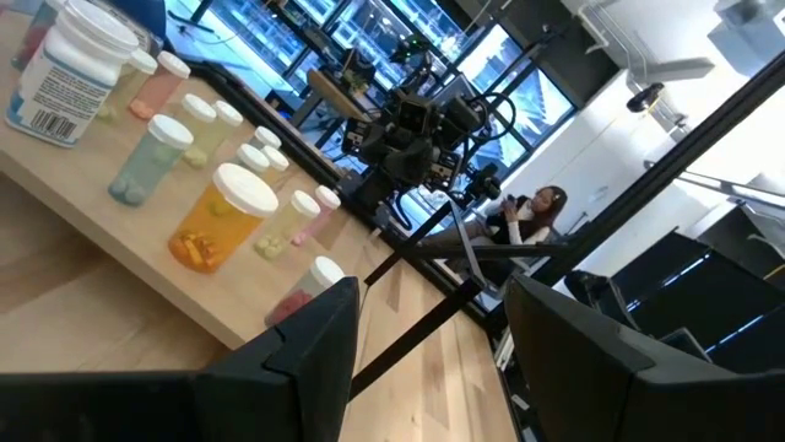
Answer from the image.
> is it lined up with the medicine bottle near (238, 201) within 50mm or not
No
> Tool tip moves 70mm along its heading. Still short of the medicine bottle near (238, 201) afterwards?
Yes
